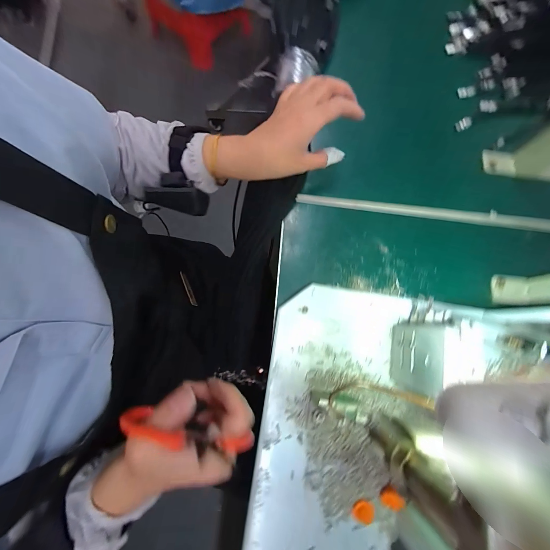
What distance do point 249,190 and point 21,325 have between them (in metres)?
0.28

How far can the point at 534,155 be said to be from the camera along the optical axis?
0.34 m

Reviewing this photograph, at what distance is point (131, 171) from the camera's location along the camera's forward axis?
293mm

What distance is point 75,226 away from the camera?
0.565ft

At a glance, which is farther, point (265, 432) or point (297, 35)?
point (297, 35)

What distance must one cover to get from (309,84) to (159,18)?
158.7 centimetres

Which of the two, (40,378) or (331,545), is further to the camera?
(331,545)

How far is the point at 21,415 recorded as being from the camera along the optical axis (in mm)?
181

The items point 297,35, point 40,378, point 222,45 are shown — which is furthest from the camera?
point 222,45

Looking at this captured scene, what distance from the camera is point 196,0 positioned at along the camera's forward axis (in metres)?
1.02

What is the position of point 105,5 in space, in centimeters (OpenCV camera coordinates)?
(-82.4, -131.2, 122.1)

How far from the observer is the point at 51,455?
18.8 cm

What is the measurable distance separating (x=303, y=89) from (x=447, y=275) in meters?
0.28

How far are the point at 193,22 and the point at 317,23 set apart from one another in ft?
4.56

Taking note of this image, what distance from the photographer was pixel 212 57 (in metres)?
1.34

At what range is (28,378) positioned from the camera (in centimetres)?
18.5

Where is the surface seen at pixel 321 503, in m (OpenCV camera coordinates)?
(0.046, 0.230, 0.252)

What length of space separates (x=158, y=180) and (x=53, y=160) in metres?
0.15

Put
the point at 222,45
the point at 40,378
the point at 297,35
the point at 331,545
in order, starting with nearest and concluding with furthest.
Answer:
the point at 40,378, the point at 331,545, the point at 297,35, the point at 222,45

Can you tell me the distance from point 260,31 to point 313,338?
152.1 cm

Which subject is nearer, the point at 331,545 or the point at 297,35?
the point at 331,545

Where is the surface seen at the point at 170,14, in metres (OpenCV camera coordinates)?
(-0.519, -1.294, 1.246)

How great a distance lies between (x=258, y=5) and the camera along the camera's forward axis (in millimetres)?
1104
